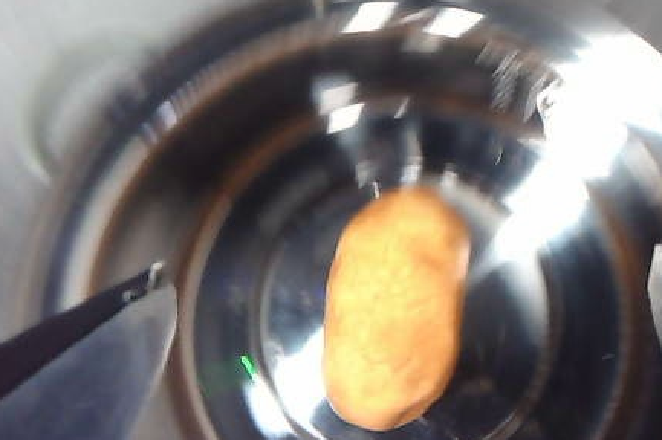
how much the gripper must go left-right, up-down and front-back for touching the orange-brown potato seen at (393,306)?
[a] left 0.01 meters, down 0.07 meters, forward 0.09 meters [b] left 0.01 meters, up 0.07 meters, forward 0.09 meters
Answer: [a]
